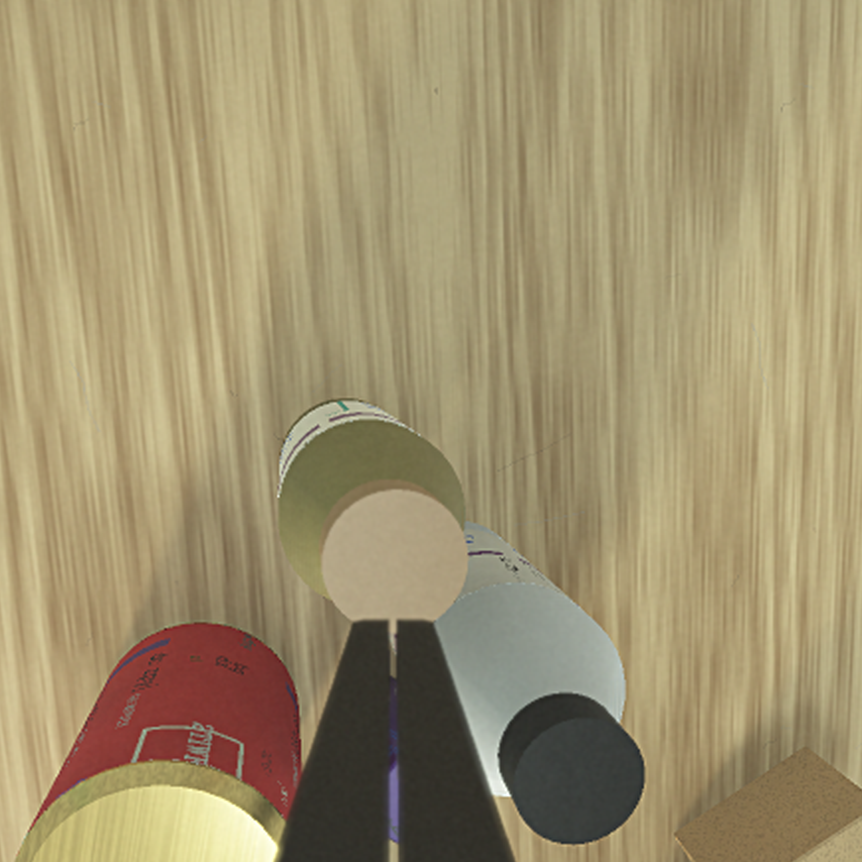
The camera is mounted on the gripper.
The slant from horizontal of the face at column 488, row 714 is 61°.
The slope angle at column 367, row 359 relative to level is 0°.
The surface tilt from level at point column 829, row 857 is 1°.
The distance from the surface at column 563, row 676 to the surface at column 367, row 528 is 7 cm.
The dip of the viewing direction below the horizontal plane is 78°.
